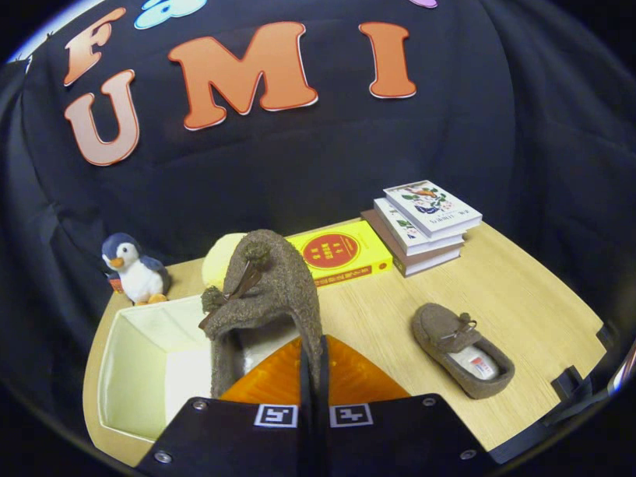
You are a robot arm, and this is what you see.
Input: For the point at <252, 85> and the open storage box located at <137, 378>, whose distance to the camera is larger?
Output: The point at <252, 85>.
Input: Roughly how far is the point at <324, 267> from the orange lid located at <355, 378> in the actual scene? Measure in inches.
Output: Approximately 17.2 inches.
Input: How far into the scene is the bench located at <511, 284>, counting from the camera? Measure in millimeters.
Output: Approximately 416 millimeters.
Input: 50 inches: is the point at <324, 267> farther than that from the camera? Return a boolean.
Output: False
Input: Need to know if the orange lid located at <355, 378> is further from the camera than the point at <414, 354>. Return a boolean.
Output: False
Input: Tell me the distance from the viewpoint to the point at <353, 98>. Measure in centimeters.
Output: Approximately 58.0 centimeters.
